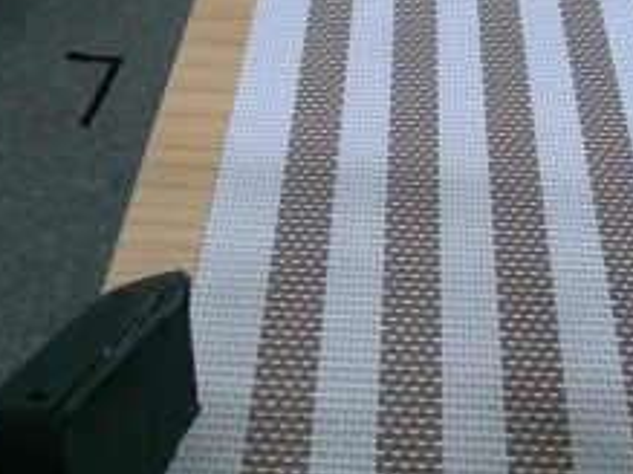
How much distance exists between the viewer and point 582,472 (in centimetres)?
10.1

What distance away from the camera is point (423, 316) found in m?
0.12

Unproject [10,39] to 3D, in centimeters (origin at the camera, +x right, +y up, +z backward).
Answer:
(-52.5, 34.1, -116.6)

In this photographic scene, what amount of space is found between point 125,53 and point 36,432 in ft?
3.81

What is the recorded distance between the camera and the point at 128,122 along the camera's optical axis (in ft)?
3.42

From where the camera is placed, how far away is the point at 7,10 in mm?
1212

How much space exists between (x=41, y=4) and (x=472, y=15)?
4.040 ft

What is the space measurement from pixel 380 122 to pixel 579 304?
0.06 metres

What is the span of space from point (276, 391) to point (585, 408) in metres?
0.06

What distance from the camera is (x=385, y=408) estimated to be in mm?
110

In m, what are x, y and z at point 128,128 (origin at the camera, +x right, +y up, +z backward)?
(-0.291, 0.169, -1.035)

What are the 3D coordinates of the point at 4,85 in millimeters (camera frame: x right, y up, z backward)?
(-507, 247, -1103)

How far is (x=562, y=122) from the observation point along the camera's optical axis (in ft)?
0.47

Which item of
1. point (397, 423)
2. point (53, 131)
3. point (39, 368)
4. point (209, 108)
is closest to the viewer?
point (39, 368)

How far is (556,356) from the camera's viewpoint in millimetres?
112

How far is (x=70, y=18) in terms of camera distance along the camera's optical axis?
1.19 metres

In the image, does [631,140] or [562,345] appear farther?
[631,140]

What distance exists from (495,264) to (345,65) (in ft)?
0.21

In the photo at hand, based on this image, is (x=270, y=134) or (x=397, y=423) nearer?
(x=397, y=423)

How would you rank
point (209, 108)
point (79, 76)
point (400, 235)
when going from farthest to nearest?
point (79, 76) → point (209, 108) → point (400, 235)

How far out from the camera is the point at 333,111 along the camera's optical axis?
150 millimetres

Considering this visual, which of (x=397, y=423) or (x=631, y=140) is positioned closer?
(x=397, y=423)

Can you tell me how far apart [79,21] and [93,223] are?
17.89 inches
